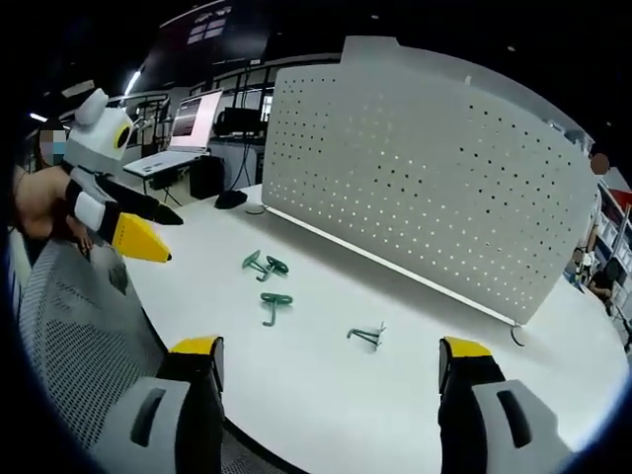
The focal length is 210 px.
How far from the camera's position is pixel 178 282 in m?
0.26

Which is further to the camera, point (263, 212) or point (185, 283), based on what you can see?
point (263, 212)

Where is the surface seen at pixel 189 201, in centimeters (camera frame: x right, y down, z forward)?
(-180.0, -52.5, 222.5)

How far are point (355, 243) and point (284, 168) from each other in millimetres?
237

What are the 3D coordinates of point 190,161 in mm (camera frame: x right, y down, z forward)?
(-445, -261, 526)

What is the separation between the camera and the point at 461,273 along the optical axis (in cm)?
32.7

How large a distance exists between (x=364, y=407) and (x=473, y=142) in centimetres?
38.7

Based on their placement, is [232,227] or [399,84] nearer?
[399,84]

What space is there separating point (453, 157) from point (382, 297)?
0.845 ft

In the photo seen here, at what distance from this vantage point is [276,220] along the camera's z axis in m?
0.49

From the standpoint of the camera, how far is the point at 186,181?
2867mm

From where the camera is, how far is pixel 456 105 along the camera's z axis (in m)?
0.23

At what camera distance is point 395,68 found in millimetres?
252

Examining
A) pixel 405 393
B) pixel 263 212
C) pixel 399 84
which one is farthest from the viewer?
pixel 263 212

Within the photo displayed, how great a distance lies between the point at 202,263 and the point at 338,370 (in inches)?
10.86

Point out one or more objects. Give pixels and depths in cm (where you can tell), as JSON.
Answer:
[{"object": "grey mesh chair", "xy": [79, 326]}, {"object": "hooks", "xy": [279, 266], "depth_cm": 33.1}, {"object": "plate", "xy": [425, 168], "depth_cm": 30.4}, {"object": "laptop", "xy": [183, 148], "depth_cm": 61.6}]

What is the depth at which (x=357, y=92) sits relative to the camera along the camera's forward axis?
0.30m

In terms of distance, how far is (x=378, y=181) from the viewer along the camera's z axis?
0.36 meters
